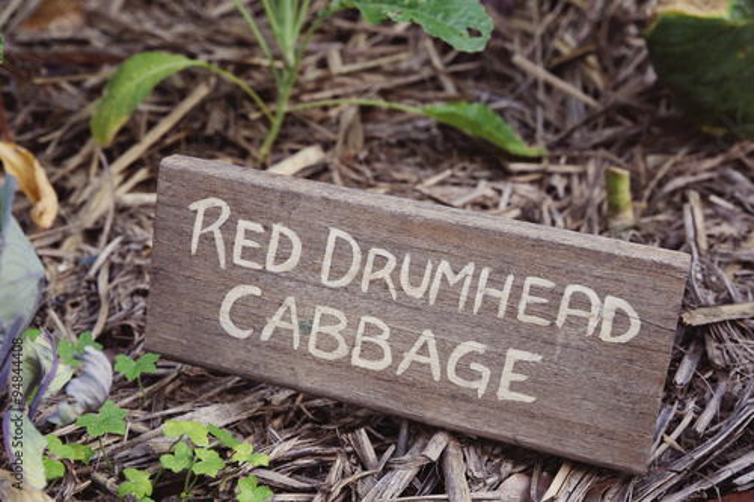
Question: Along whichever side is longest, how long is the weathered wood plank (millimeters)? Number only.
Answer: 249

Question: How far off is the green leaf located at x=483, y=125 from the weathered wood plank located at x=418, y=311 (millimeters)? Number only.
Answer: 184

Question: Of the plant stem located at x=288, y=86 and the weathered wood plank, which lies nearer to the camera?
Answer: weathered wood plank

